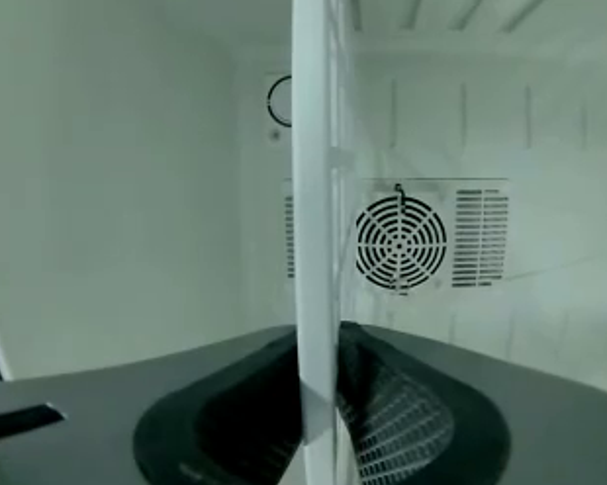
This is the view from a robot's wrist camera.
3D dist the round fan vent near (400, 237) to the shelf near (320, 167) (centimetres): 18
nearer item, the round fan vent near (400, 237) vs the shelf near (320, 167): shelf
depth at point (451, 165) (centimetres): 22
